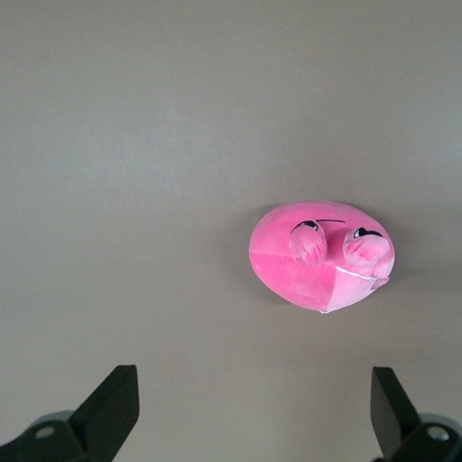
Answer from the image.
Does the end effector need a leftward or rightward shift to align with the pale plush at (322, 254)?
Pretty sure it's right.
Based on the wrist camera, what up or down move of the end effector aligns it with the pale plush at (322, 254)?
It's 2.5 cm up.
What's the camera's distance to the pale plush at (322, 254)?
Approximately 42.1 cm.
